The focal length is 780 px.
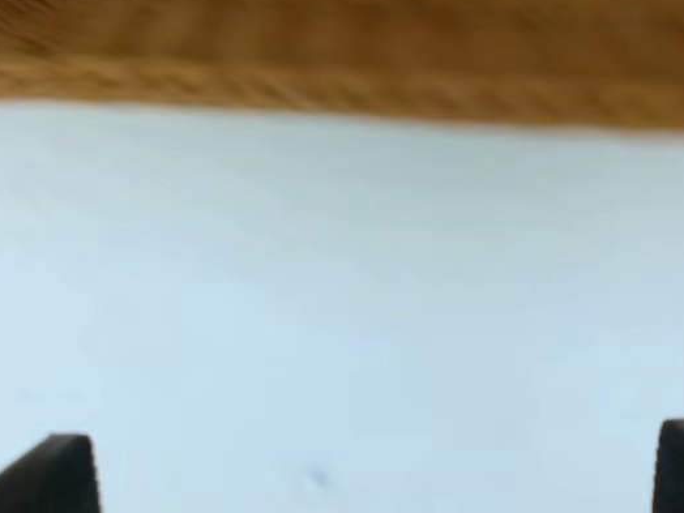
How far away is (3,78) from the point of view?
0.230m

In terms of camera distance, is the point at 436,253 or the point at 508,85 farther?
the point at 436,253

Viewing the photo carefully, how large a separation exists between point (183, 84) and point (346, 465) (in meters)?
0.163

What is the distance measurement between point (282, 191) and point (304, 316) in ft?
0.161

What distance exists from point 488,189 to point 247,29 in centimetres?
10.5

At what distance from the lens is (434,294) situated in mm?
298

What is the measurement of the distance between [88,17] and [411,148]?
11.9 centimetres

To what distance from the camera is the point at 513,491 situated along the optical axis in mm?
307

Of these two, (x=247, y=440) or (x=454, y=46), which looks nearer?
(x=454, y=46)

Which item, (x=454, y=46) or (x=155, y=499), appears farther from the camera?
(x=155, y=499)

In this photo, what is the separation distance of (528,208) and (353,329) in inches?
3.15

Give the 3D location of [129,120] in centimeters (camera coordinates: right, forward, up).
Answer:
(-7.9, 29.7, 5.1)

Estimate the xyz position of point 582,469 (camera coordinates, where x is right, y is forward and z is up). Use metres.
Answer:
(0.093, 0.304, -0.082)

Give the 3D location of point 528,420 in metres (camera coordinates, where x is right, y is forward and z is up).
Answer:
(0.072, 0.302, -0.063)

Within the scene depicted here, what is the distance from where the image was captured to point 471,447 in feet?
1.004

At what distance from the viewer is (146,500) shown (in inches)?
12.64

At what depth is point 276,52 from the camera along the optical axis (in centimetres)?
23.3

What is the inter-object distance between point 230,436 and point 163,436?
0.089 ft

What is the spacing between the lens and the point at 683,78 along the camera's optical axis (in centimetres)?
22.1

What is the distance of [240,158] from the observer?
0.296 m

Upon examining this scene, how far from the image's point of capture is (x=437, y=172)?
0.291 metres
